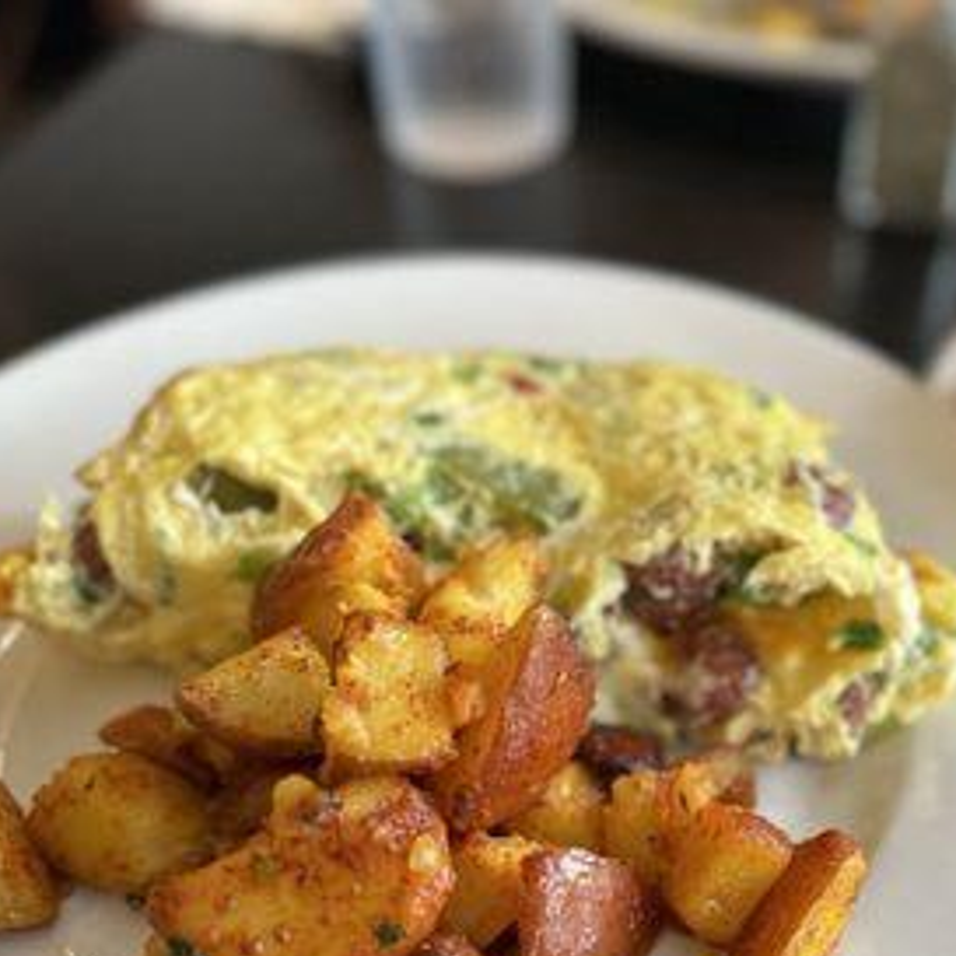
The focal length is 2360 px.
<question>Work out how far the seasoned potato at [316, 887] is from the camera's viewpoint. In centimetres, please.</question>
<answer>The camera is 41.5 cm from the seasoned potato at [316, 887].</answer>
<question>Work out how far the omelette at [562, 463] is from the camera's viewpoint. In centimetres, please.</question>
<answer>The camera is 49.5 cm from the omelette at [562, 463].</answer>
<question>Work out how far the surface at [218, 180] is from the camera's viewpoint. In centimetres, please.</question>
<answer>The camera is 70.8 cm from the surface at [218, 180].</answer>
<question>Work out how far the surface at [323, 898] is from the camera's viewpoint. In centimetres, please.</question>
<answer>The camera is 41.5 cm from the surface at [323, 898].</answer>
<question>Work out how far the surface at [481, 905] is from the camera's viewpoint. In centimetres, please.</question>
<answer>The camera is 43.3 cm from the surface at [481, 905].</answer>
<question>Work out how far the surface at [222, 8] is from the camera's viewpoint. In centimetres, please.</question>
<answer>The camera is 80.0 cm from the surface at [222, 8].</answer>
